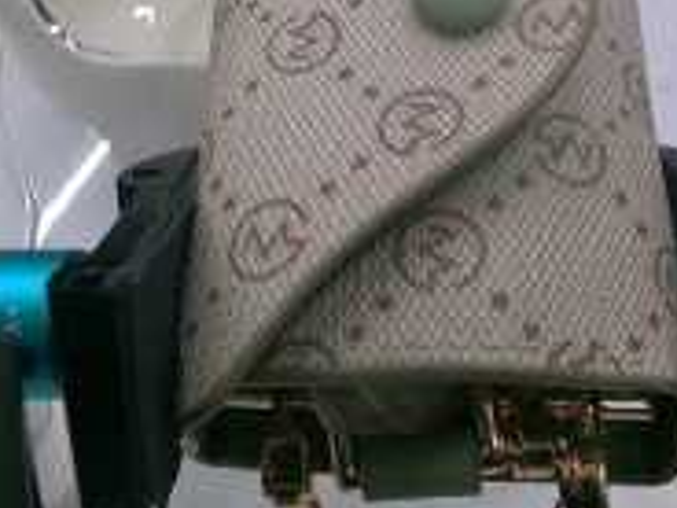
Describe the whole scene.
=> A beige pouch with a dark circular logo pattern and green trim fills most of the view, with shiny gold-coloured metal hardware at its bottom edge. Black gripper parts are on either side of it, with a bright teal cylinder at the left. The background is pale and glossy, with a white rounded object at the upper left.
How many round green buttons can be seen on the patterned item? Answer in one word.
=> One
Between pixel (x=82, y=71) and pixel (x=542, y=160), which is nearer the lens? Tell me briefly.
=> Looking at pixel (x=542, y=160) and pixel (x=82, y=71), the camera sits closer to pixel (x=542, y=160).
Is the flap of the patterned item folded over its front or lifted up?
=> Folded over the front
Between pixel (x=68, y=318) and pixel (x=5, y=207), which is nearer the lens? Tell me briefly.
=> Between pixel (x=5, y=207) and pixel (x=68, y=318), the lens is nearest to pixel (x=68, y=318).
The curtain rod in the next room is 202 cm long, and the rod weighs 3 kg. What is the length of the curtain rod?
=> 202 cm
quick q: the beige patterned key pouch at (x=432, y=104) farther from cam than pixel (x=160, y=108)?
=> no
